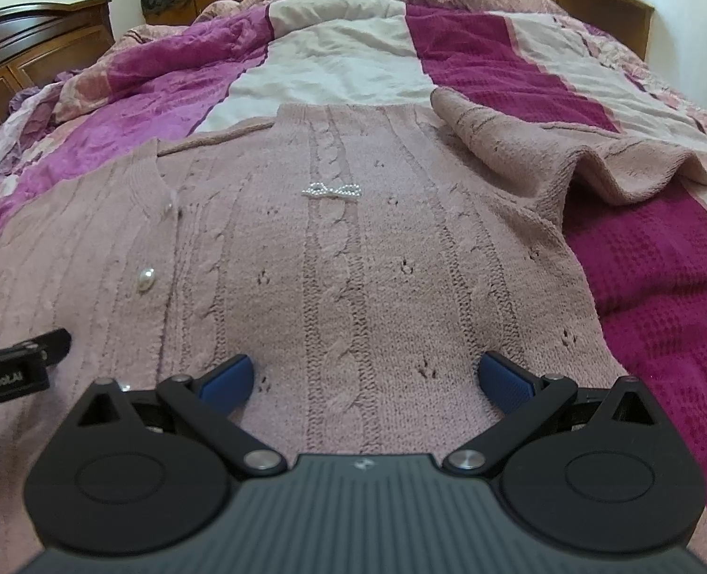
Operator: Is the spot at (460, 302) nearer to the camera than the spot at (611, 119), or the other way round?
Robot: The spot at (460, 302).
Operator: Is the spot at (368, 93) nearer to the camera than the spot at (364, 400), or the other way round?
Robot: The spot at (364, 400).
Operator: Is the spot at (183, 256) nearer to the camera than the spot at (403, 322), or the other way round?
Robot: The spot at (403, 322).
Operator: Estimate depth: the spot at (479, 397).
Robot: 0.120 m.
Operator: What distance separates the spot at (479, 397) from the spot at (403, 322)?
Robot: 0.044 m.
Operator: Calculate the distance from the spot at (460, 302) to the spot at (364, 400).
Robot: 0.059 m.
